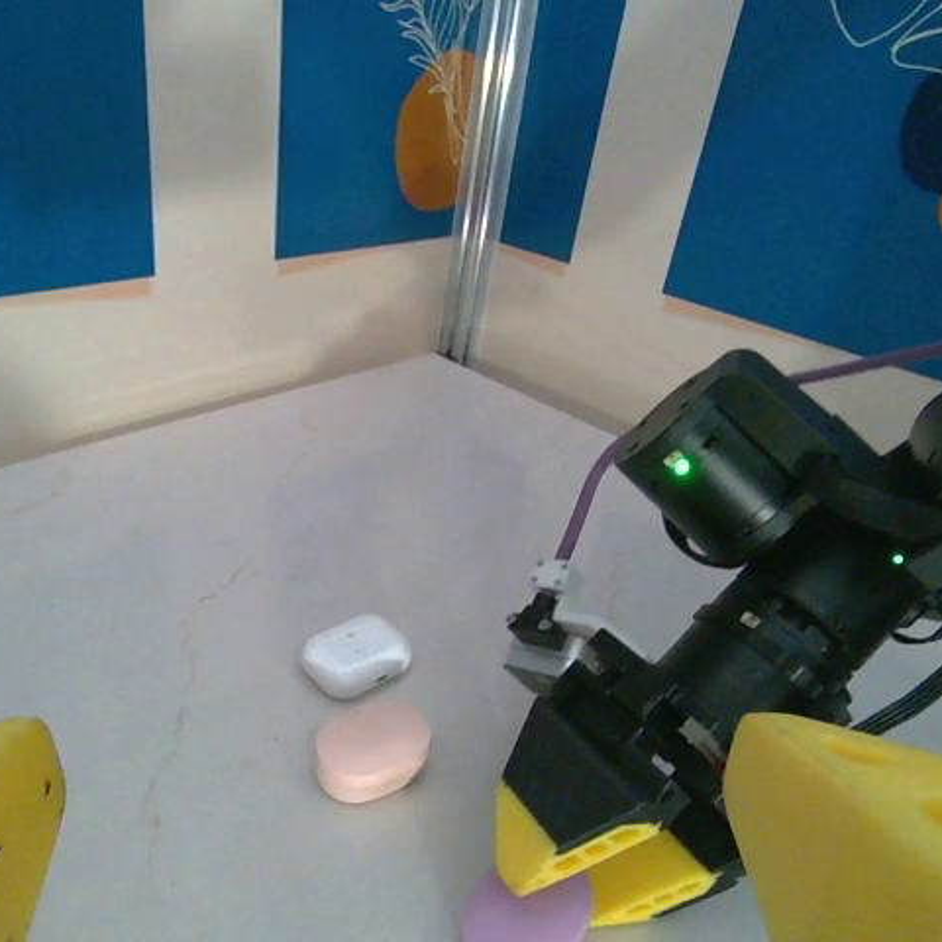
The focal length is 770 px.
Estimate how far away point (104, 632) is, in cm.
45.2
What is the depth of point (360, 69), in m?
0.71
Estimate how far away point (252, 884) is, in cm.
32.9
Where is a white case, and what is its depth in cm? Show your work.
Pixel: (356, 656)
Edge pixels: (310, 679), (401, 634)
Span in the image = sqrt((401 - 310)^2 + (679 - 634)^2) = 102 px
Actual span ≈ 5.9 cm
Distance from the camera = focal length * actual span / span in the image = 770 * 5.9 / 102 = 44.5 cm
